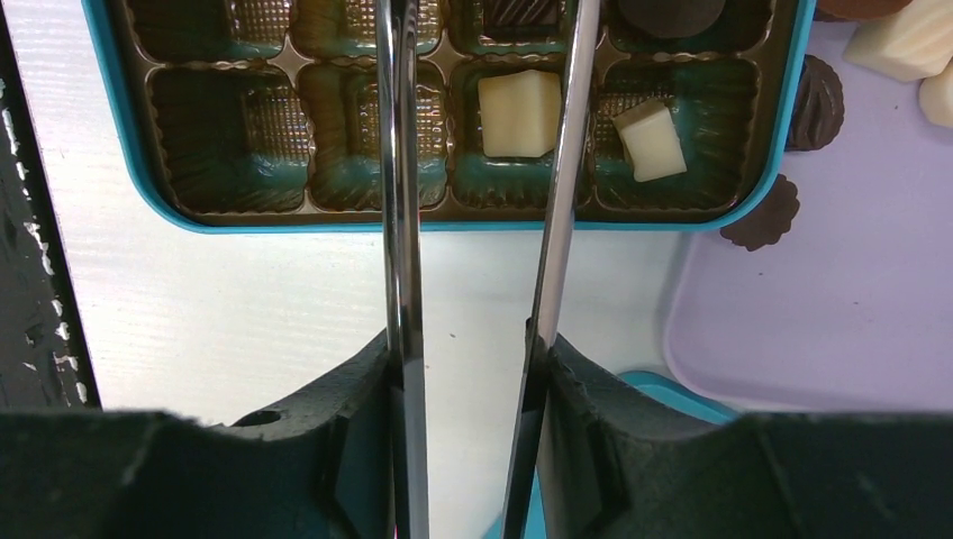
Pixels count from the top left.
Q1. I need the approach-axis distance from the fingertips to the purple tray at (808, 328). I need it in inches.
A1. 1.2 inches.

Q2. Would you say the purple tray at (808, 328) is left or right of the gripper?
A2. Right.

